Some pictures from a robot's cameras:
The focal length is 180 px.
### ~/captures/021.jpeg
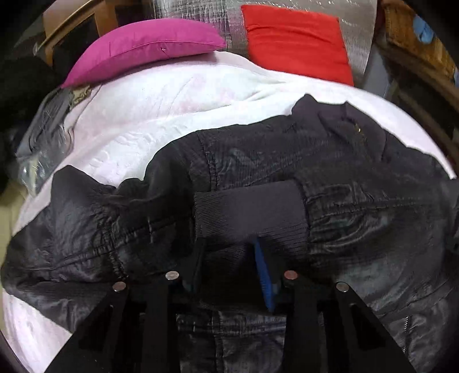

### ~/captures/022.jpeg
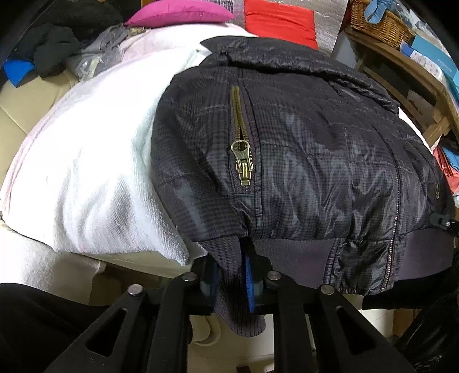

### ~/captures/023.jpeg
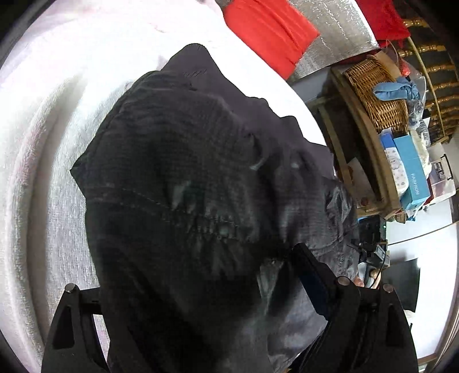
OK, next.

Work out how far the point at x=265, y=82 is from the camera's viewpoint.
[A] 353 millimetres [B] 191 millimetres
[A] 353 millimetres
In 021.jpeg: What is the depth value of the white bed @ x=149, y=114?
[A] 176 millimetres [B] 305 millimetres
[B] 305 millimetres
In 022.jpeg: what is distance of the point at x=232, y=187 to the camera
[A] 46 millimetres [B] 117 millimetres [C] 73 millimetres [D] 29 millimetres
[B] 117 millimetres
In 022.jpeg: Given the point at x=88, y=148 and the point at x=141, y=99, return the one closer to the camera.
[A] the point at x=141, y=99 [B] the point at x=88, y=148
[B] the point at x=88, y=148
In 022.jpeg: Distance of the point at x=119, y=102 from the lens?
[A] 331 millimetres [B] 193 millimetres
[B] 193 millimetres
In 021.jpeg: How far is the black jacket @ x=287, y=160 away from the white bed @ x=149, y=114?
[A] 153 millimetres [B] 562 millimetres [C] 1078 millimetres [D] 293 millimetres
[D] 293 millimetres
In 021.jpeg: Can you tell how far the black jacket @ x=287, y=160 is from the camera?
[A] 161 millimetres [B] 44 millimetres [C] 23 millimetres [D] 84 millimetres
[A] 161 millimetres
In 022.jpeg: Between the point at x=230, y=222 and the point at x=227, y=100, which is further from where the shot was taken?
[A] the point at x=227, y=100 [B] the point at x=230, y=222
[A] the point at x=227, y=100
